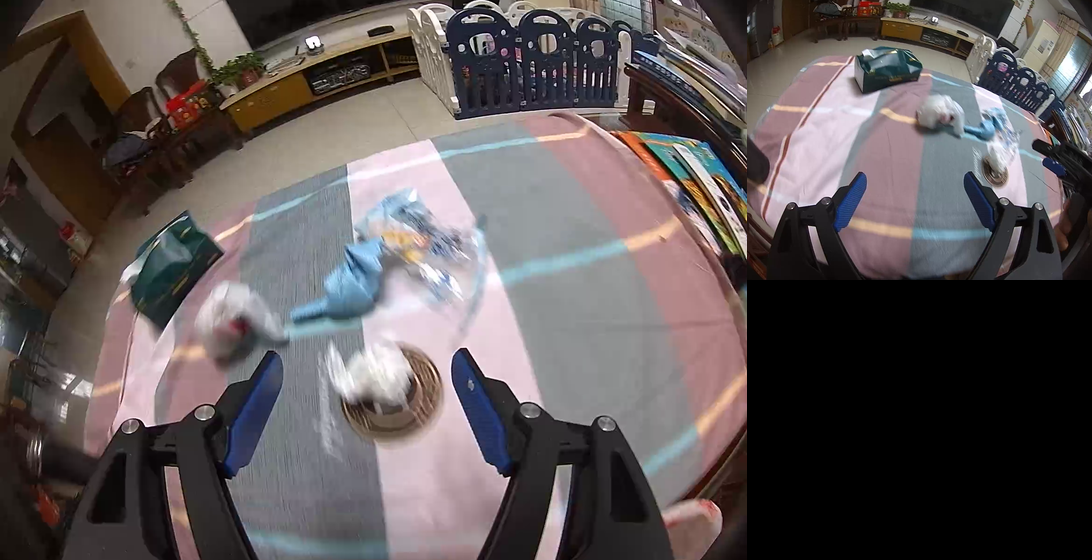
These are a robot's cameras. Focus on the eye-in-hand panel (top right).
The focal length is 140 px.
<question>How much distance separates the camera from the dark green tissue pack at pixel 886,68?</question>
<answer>26.9 cm.</answer>
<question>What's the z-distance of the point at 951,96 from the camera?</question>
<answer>35.6 cm.</answer>
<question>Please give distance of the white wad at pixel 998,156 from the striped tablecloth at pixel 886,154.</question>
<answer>21.7 cm.</answer>
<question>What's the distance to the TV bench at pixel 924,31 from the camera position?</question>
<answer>158.1 cm.</answer>
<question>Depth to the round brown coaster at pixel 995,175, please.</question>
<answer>25.4 cm.</answer>
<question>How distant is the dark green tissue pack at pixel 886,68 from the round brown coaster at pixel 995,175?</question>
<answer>33.1 cm.</answer>
